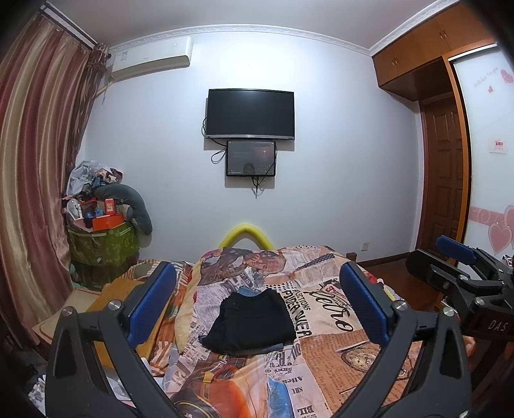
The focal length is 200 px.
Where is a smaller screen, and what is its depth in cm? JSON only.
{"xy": [251, 158], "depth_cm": 154.6}
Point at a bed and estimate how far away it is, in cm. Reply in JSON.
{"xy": [337, 359], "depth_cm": 36.2}
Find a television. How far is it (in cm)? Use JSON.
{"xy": [250, 114], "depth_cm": 149.1}
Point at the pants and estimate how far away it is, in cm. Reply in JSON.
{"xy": [252, 321], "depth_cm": 52.2}
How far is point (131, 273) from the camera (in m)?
0.901
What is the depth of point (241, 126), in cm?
149.8
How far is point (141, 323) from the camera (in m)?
0.072
